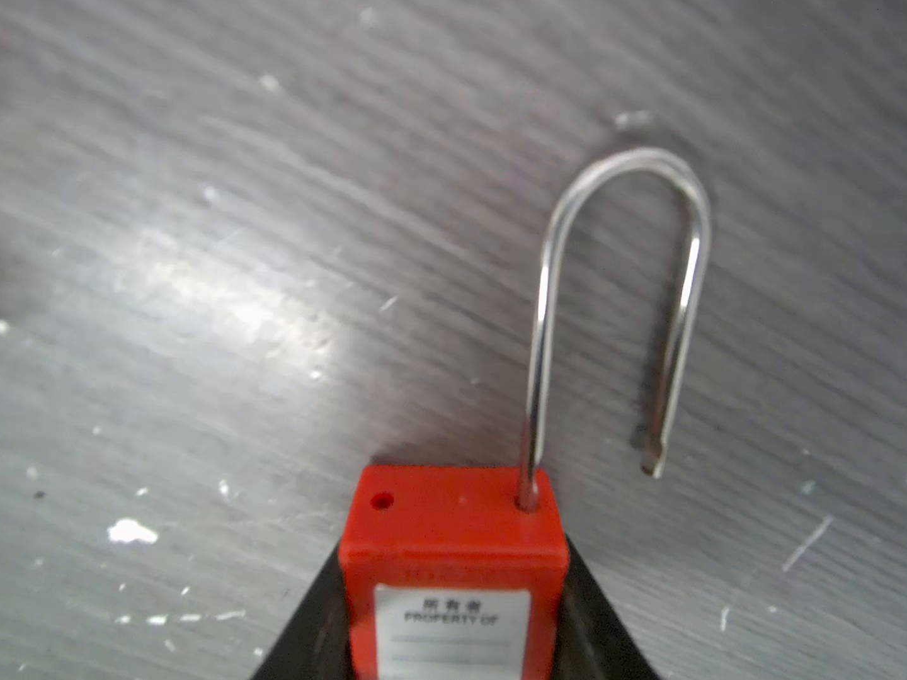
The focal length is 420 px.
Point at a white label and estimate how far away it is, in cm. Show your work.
Pixel: (451, 634)
Edges: (376, 634), (526, 634)
Apparent size = 526 − 376 = 150 px
Physical size ≈ 2.7 cm
Distance from the camera = focal length × physical size ÷ apparent size = 420 × 2.7 ÷ 150 = 7.6 cm
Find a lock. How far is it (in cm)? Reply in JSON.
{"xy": [451, 556], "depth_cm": 7.1}
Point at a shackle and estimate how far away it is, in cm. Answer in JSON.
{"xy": [649, 160], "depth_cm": 6.6}
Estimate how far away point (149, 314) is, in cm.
7.8
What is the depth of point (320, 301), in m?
0.076
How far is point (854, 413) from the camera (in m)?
0.083
